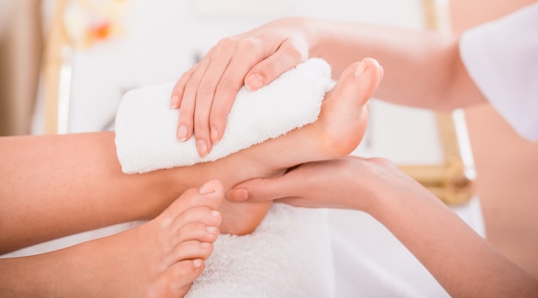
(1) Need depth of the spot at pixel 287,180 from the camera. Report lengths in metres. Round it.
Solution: 0.78
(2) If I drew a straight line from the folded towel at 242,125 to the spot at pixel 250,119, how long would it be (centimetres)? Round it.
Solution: 1
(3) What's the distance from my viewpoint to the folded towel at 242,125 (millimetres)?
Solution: 729
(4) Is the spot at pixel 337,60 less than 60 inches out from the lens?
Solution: Yes
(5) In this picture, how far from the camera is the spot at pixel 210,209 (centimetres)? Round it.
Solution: 73
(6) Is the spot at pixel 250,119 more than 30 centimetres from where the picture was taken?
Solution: Yes
